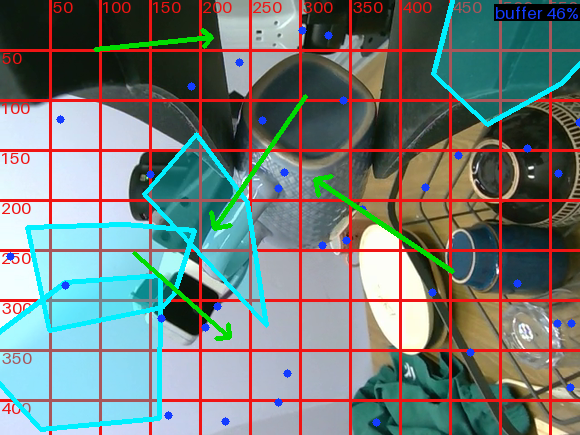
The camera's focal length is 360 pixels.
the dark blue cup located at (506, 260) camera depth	11 inches
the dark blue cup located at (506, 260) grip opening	2 inches
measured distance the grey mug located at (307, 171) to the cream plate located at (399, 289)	19 inches
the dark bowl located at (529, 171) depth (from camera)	10 inches
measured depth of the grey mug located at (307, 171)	5 inches
